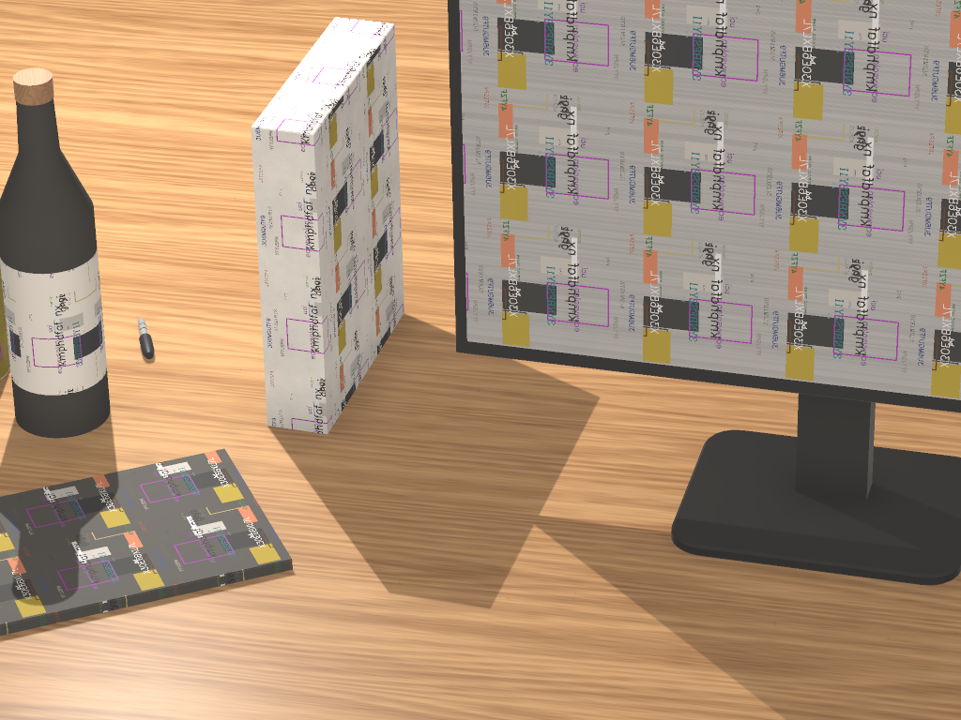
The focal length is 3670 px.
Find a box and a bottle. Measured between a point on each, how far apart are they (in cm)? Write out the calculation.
Box: at (328, 223), depth: about 283.8 cm
Bottle: at (51, 277), depth: about 283.7 cm
Gap across the image: about 21.9 cm
Depth gap = 283.8 - 283.7 = 0.1 cm
Distance = sqrt(gap across the image^2 + depth gap^2) = sqrt(21.9^2 + 0.1^2) = 21.9 cm
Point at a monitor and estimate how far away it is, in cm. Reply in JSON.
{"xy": [731, 242], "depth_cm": 270.0}
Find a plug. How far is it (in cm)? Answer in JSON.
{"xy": [145, 340], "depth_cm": 302.0}
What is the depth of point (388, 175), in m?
2.973
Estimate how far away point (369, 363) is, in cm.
299.3
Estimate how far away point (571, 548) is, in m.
2.764
